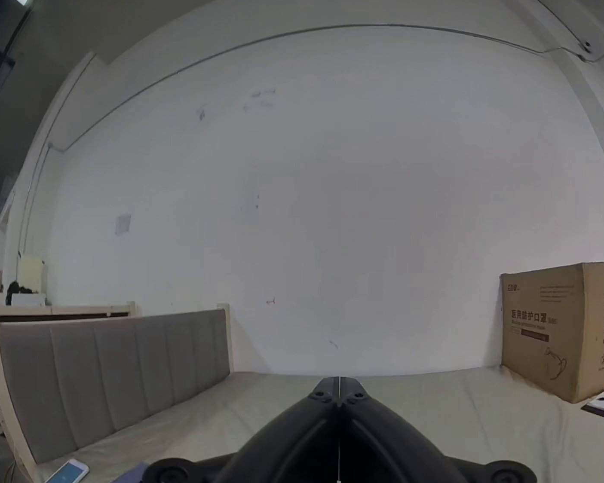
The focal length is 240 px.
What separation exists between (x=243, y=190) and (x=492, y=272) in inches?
58.69

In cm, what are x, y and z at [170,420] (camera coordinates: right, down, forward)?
(-47.4, 56.8, 59.7)

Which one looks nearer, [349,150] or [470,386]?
[470,386]

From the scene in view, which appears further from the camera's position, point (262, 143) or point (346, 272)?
point (262, 143)

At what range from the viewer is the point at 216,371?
3.500 ft

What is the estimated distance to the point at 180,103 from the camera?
6.154ft

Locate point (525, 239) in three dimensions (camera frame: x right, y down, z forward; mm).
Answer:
(1233, -56, 977)

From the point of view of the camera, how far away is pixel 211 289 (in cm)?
138.2

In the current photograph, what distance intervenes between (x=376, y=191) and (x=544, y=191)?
3.662ft

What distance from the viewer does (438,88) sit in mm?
1303

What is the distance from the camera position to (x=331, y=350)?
1.14 metres

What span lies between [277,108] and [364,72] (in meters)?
0.67

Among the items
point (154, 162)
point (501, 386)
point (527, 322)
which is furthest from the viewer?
point (154, 162)

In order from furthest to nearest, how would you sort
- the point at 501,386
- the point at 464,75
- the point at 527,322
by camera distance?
the point at 464,75 > the point at 527,322 > the point at 501,386

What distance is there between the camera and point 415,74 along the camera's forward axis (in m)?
1.37

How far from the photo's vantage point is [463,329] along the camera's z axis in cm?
98.5

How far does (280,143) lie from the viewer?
1.47 meters

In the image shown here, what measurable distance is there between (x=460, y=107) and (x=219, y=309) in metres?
1.92

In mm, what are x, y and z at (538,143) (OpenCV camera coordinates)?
(1554, -767, 1048)

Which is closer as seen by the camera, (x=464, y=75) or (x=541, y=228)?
(x=541, y=228)

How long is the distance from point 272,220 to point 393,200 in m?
0.67

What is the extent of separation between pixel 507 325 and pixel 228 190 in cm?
177.4

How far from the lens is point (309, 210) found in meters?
1.32
